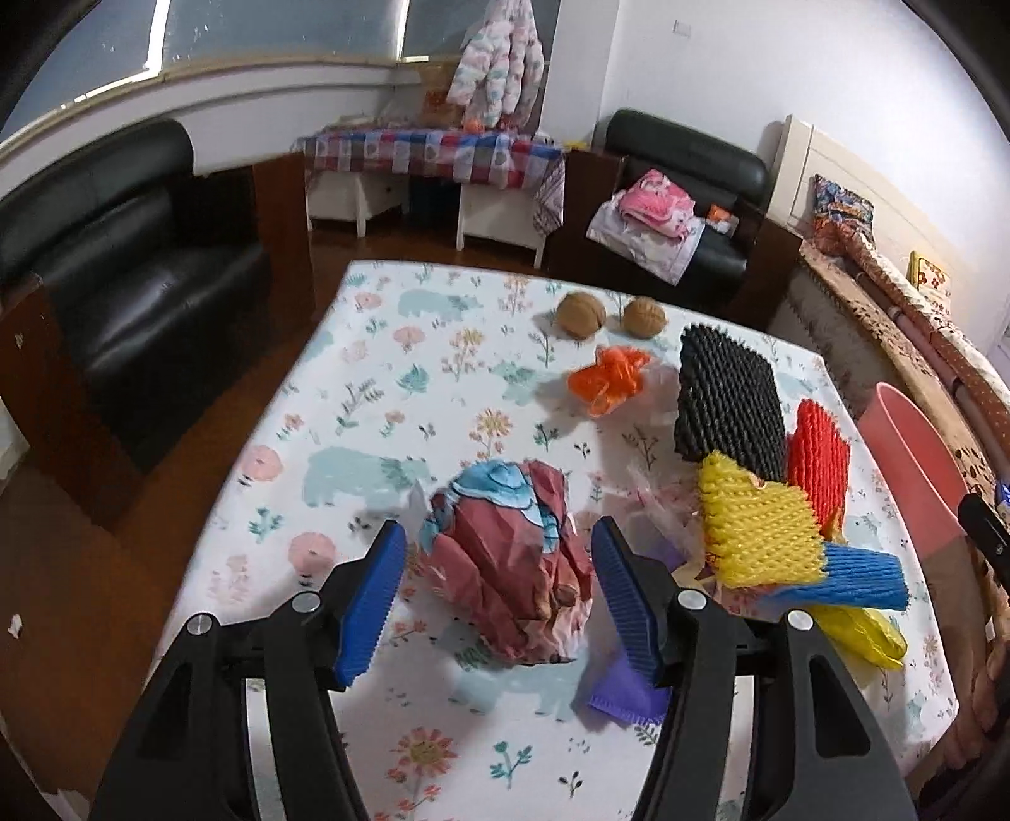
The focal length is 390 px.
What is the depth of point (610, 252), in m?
1.308
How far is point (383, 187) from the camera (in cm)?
161.8
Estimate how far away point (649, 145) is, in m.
1.342
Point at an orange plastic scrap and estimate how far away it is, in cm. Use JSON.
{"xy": [615, 377], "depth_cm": 21.3}
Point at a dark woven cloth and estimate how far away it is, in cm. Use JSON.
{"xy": [731, 412], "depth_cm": 19.1}
